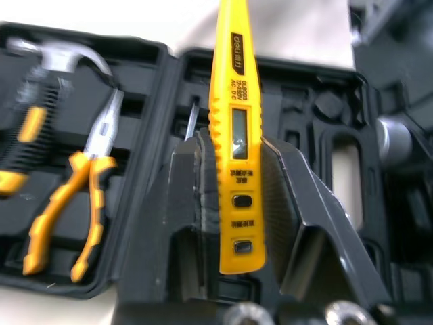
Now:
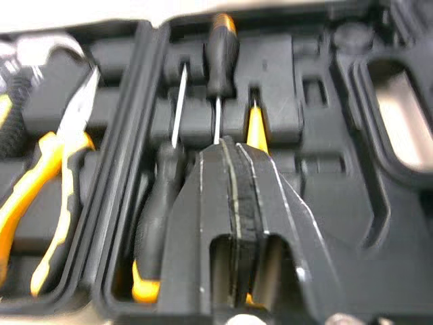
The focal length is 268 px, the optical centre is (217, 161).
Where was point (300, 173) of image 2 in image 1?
hidden
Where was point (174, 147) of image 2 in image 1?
hidden
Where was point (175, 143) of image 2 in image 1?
hidden
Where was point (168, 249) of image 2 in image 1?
on the gripper
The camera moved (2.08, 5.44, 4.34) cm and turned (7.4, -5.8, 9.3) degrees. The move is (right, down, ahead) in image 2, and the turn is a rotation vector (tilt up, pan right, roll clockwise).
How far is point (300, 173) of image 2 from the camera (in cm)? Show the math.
Match in image 1: hidden, so can't triangulate
Estimated depth ~ 15.5 cm
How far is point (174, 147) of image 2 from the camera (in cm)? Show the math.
Match in image 1: hidden, so can't triangulate
Estimated depth ~ 16.3 cm
